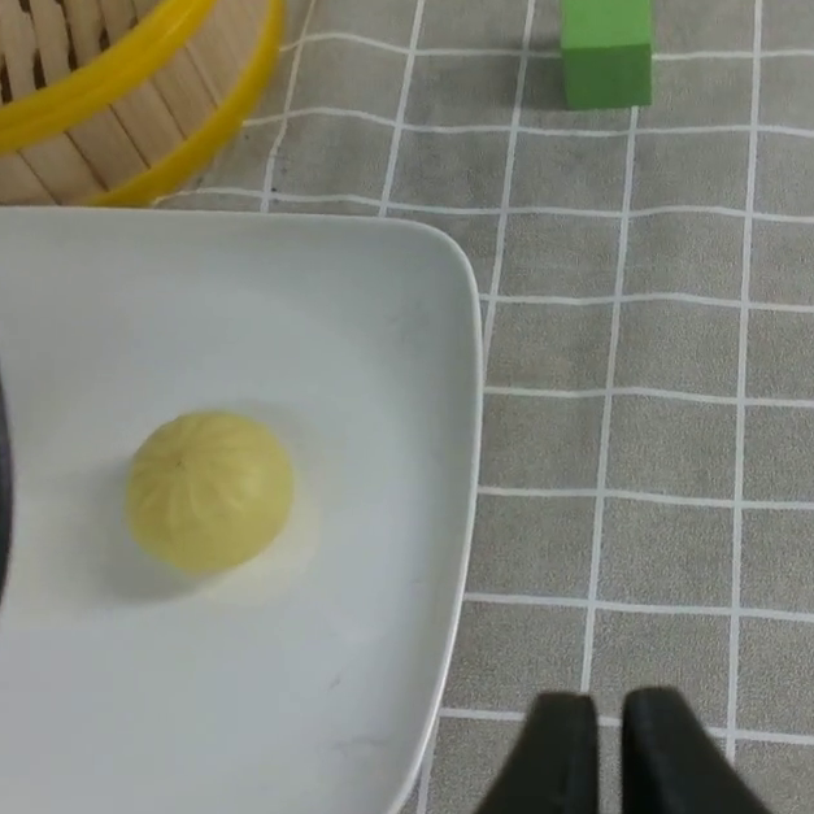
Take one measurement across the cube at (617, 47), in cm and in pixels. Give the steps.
True size: about 3.5 cm
Edge pixels: (561, 47), (651, 47)
Size in the image = 651 - 561 = 90 px
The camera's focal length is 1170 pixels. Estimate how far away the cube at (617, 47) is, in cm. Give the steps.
Distance = focal length * true size / size in the image = 1170 * 3.5 / 90 = 45.5 cm
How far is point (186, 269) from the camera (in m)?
0.454
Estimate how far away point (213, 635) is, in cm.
40.0
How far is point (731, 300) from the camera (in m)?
0.445
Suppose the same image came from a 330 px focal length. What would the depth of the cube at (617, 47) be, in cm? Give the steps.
Distance = focal length * true size / size in the image = 330 * 3.5 / 90 = 12.8 cm
